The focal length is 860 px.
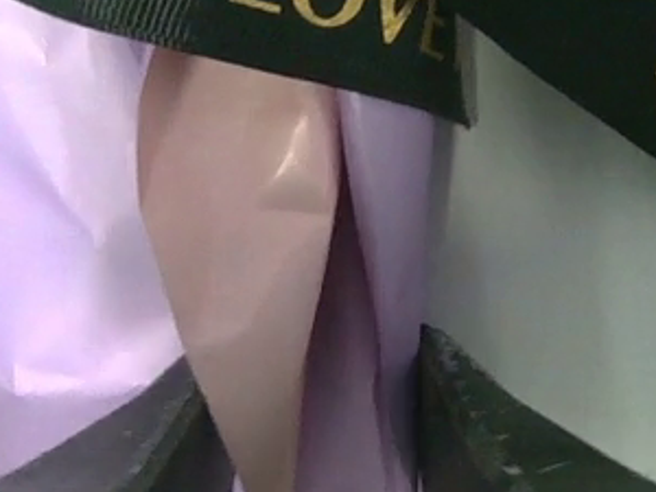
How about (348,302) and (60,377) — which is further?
(60,377)

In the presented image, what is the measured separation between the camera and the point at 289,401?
4.76 inches

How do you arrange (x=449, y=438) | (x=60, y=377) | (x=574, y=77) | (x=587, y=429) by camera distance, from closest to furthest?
1. (x=449, y=438)
2. (x=574, y=77)
3. (x=587, y=429)
4. (x=60, y=377)

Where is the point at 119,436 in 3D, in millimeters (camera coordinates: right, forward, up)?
(-23, 95, -21)

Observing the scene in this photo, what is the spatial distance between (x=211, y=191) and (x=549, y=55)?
0.048 meters

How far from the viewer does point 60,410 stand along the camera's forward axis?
0.158m

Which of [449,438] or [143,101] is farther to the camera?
[143,101]

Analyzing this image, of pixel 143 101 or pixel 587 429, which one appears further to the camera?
pixel 587 429

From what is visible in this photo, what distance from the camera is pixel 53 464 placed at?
3.45 inches

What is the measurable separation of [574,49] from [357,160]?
1.25 inches

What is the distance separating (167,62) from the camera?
11.3cm

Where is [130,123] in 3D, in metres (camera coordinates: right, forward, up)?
(-0.031, 0.135, 0.019)

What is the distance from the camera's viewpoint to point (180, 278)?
116mm

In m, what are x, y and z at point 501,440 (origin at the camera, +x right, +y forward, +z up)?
(0.019, 0.092, -0.021)

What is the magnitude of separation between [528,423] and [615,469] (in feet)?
0.046

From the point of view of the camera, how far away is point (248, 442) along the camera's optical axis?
121 mm

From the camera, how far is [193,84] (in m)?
0.112

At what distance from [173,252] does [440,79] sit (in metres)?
0.043

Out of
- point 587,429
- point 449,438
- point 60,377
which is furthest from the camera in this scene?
point 60,377

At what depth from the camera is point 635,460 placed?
133mm

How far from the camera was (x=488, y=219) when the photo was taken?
0.471 ft

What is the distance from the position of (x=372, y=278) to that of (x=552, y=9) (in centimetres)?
4.5

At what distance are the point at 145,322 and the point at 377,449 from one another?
4.5 centimetres
